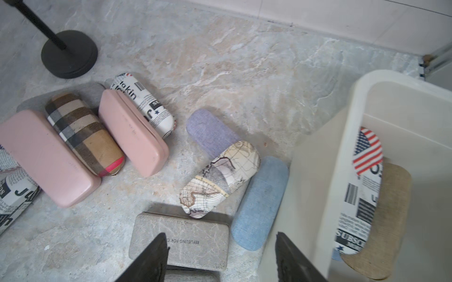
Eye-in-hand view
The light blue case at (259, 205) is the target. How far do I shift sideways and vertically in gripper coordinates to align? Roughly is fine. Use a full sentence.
It's 7 cm to the right and 11 cm down in the gripper's frame.
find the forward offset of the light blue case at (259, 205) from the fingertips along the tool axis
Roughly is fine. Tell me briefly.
14 cm in the pointing direction.
